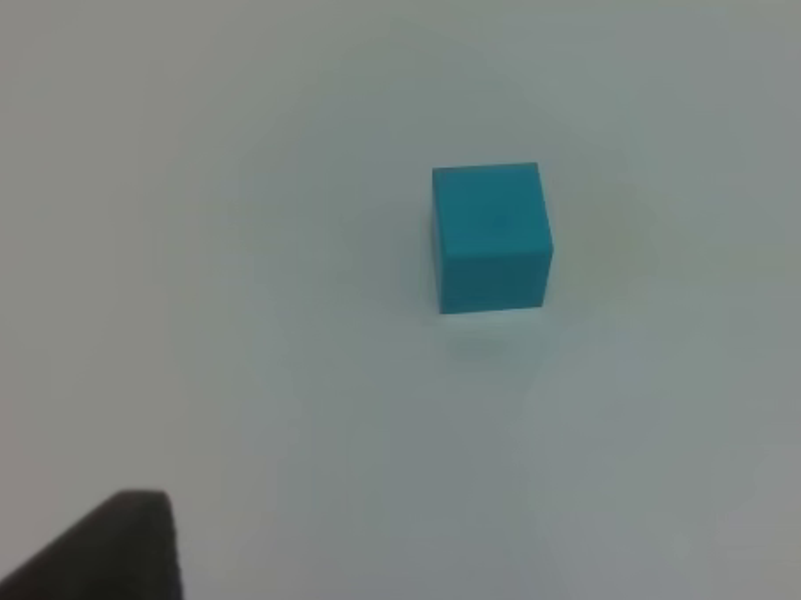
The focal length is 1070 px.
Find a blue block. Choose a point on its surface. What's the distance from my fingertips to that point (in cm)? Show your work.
Where the fingertips would meet: at (541, 525), depth ≈ 12.4 cm
Blue block: at (493, 240), depth ≈ 37.1 cm
Ahead = object depth − fingertip depth = 37.1 − 12.4 = 24.7 cm
Right of the fingertips ≈ -1.0 cm
Down from the fingertips ≈ -3.8 cm
Total distance = √(ahead² + right² + down²) = √(24.7² + (-1.0)² + (-3.8)²) = 25.0 cm
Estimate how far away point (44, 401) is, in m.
0.370
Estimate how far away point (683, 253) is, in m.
0.423
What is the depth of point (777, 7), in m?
0.504
